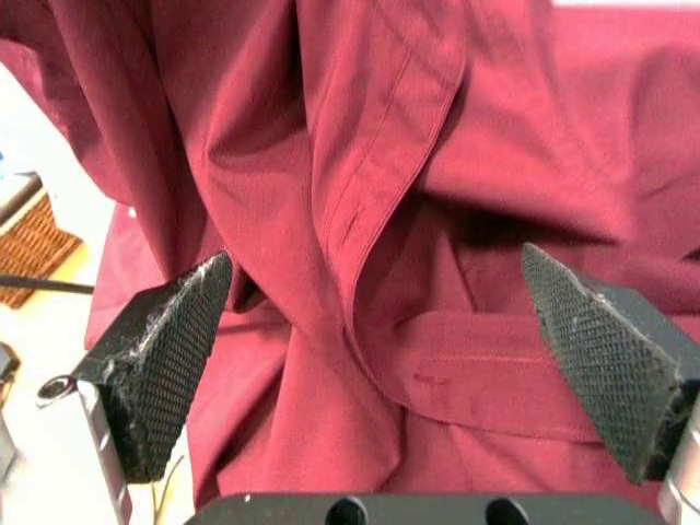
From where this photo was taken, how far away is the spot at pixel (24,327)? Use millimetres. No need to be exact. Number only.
979
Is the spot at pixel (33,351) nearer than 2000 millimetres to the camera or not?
yes
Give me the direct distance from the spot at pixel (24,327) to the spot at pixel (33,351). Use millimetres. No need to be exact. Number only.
93
